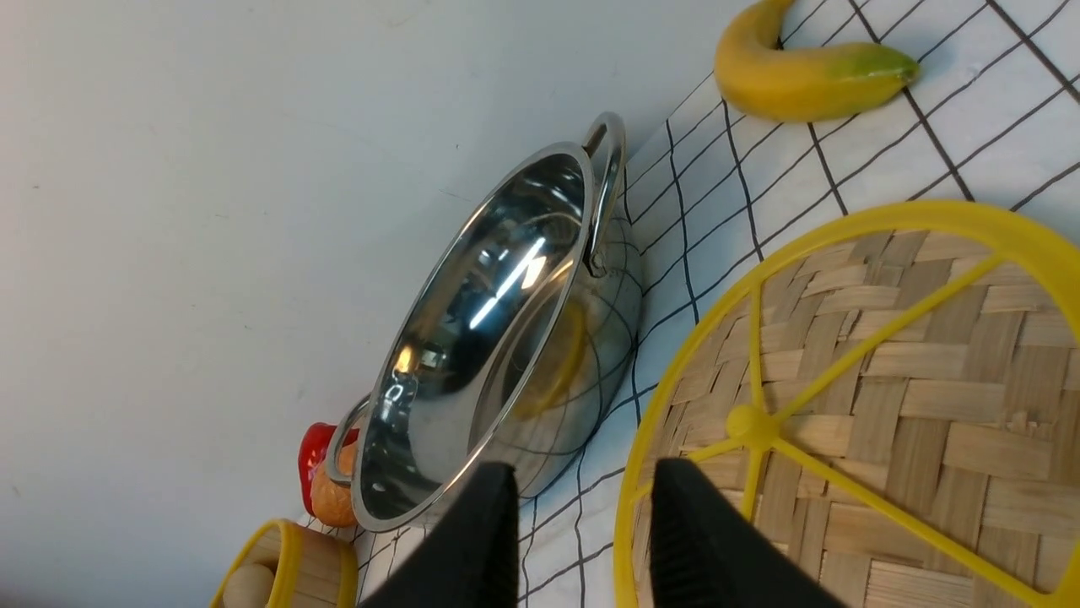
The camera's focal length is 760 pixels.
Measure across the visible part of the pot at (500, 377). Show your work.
Actual size ≈ 23.1 cm
Edges: (409, 523), (625, 168)
Apparent size = √((625 - 409)² + (523 - 168)²) = 416 px
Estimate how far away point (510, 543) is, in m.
0.10
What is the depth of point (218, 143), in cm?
57.1
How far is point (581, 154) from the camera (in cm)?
46.7
